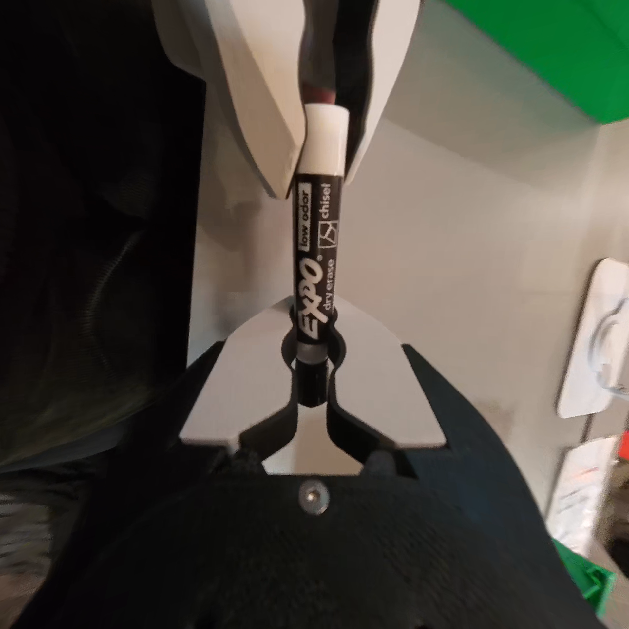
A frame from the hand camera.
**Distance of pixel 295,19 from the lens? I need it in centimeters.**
6.3 cm

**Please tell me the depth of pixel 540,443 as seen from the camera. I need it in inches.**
14.5 in

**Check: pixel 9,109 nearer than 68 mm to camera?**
No

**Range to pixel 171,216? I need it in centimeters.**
22.9 cm

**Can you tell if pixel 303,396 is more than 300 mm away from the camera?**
No

